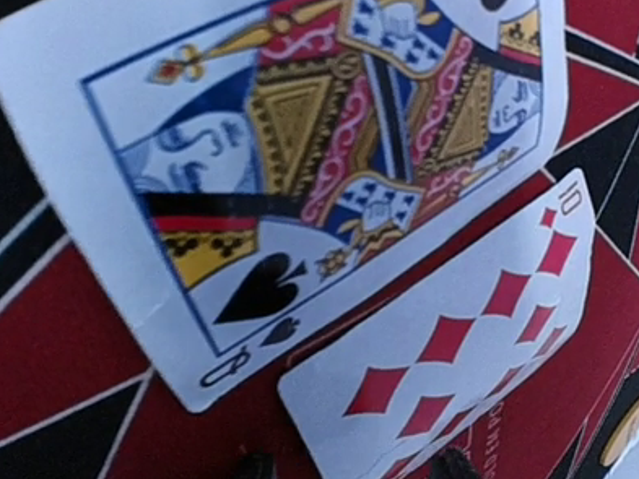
point (182,129) camera depth (centimeters) = 6.0
point (517,254) vs point (402,52) nearer = point (402,52)
depth at point (400,432) (centimeters) = 11.6
nearer of point (352,155) and point (421,463) = point (352,155)
straight-line distance point (400,432) to point (182,129) (centimeters) = 8.5
camera-to-point (571,265) distance (centimeters) = 13.2
